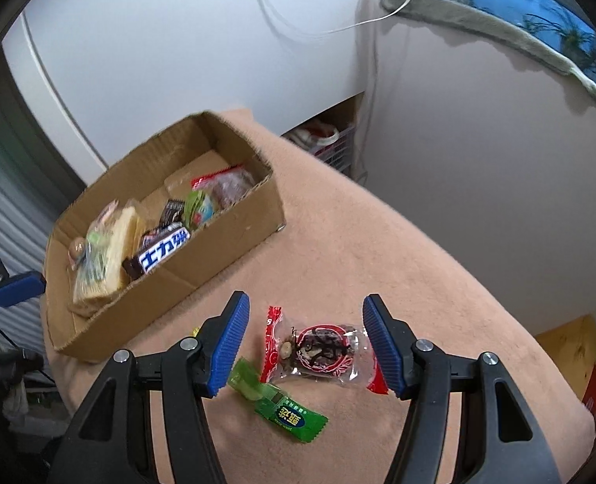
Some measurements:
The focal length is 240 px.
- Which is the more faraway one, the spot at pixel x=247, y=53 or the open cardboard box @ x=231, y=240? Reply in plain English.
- The spot at pixel x=247, y=53 is farther.
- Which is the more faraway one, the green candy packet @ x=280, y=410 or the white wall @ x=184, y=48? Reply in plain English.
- The white wall is farther.
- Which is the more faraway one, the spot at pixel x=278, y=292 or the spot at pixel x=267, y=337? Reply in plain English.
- The spot at pixel x=278, y=292 is farther.
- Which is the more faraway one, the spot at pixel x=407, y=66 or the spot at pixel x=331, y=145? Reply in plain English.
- The spot at pixel x=331, y=145 is farther.
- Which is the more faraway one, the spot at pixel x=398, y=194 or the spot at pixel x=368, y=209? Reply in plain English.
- The spot at pixel x=398, y=194 is farther.
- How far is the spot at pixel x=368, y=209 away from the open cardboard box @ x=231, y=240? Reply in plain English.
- They're about 0.123m apart.
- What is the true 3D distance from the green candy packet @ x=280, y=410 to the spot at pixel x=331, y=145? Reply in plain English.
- It comes to 0.684m.
